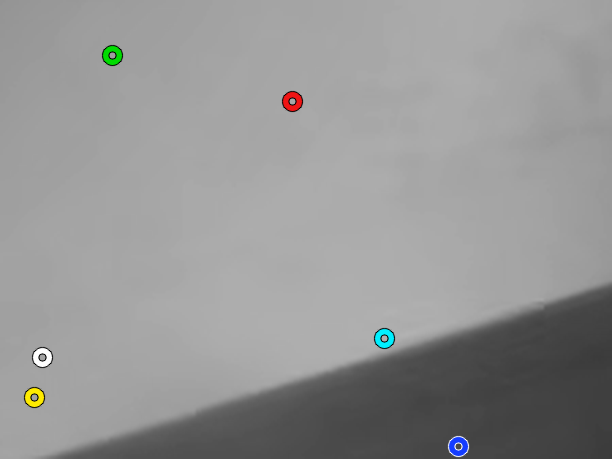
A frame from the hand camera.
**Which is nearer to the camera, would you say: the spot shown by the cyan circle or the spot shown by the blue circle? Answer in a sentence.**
That would be the spot shown by the blue circle.

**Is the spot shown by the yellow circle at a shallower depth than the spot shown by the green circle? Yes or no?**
no

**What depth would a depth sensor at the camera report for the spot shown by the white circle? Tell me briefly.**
Depth: 69.9 cm.

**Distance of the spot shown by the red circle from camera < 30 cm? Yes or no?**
no

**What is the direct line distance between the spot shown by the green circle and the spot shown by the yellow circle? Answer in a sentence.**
That's roughly 28.9 cm.

